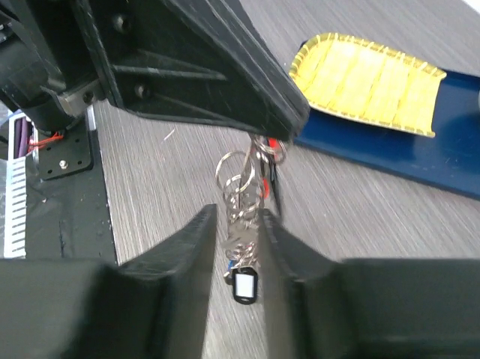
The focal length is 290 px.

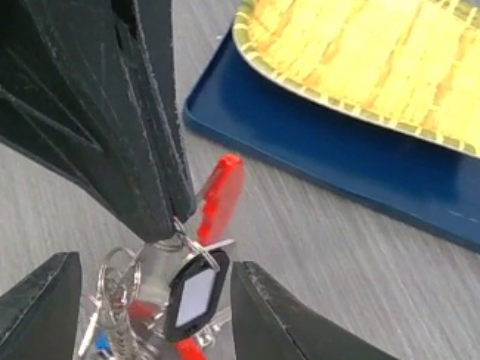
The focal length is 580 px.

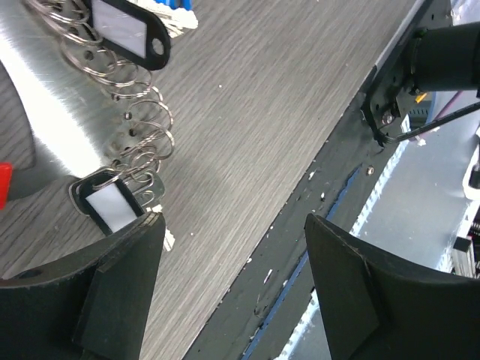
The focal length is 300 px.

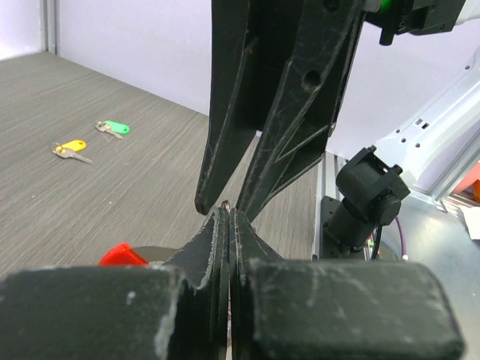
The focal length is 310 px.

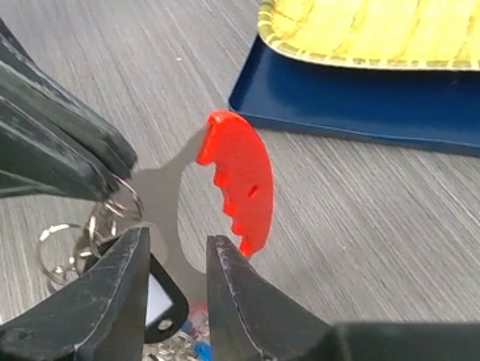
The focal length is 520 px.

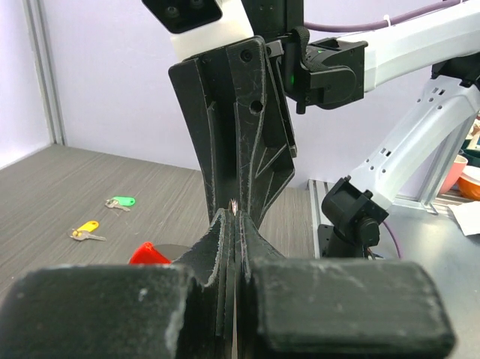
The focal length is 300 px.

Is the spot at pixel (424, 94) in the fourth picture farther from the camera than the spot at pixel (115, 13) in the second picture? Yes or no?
yes

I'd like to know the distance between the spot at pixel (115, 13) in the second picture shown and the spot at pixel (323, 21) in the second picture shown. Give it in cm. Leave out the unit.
38.3

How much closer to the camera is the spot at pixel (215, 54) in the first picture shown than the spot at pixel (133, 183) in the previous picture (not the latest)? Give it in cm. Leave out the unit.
2.9

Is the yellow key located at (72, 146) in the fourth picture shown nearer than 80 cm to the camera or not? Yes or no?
yes

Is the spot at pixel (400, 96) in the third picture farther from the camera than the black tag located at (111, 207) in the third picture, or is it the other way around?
spot at pixel (400, 96) in the third picture

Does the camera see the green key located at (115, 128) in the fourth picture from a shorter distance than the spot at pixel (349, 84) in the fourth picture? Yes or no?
yes

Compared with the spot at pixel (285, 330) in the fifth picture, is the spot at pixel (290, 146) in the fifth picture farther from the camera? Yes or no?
yes

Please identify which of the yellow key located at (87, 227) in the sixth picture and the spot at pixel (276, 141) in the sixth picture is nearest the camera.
spot at pixel (276, 141) in the sixth picture

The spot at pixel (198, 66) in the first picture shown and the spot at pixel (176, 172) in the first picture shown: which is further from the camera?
spot at pixel (176, 172) in the first picture shown

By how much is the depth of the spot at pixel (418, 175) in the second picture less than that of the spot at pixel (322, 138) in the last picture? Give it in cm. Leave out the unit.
29.2

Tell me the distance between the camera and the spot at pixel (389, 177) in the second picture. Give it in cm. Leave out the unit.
43.1

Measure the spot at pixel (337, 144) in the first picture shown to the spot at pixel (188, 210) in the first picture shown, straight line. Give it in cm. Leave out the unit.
22.0

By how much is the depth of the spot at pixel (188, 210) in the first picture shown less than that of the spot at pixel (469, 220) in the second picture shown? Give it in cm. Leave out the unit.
5.7

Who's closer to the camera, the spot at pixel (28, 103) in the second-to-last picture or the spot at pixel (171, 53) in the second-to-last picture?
spot at pixel (28, 103) in the second-to-last picture

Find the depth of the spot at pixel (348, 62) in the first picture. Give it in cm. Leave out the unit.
46.0

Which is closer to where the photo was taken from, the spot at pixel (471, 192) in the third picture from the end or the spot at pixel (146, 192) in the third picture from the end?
spot at pixel (146, 192) in the third picture from the end

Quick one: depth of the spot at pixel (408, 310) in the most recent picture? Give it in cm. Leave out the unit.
3.1

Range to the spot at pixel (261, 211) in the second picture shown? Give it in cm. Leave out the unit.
40.1

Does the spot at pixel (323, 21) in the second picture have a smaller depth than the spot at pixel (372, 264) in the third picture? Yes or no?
no

